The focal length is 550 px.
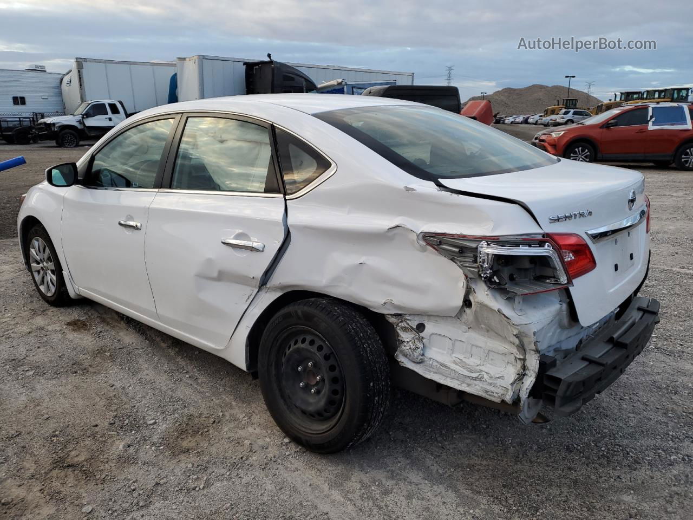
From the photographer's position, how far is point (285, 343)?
2592mm

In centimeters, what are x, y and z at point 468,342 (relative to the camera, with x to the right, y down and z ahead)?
(48, 32, 213)

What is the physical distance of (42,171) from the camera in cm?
1395

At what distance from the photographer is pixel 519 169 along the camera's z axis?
2697mm

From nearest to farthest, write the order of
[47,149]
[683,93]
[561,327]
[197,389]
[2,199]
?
[561,327] → [197,389] → [2,199] → [47,149] → [683,93]

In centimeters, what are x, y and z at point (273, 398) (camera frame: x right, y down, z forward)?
(-36, 68, 268)

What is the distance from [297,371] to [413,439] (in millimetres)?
700

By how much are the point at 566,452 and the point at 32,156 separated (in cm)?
2003

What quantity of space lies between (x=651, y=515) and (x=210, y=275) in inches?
88.1

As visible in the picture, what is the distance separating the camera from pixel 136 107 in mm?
24266

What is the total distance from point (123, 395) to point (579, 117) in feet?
166

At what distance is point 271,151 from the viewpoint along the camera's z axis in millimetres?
2732

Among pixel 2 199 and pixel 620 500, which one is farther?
pixel 2 199

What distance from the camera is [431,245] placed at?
2107mm

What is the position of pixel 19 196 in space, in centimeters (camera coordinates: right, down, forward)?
(-603, -116, 1007)

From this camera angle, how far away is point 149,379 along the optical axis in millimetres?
3334

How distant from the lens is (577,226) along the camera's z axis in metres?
2.16

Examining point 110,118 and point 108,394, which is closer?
point 108,394

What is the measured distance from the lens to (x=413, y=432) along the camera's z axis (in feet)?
9.18

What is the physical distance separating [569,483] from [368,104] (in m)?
2.16

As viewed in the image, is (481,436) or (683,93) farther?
(683,93)

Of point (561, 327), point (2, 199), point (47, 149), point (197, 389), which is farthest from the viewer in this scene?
point (47, 149)

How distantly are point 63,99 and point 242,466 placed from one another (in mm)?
29625
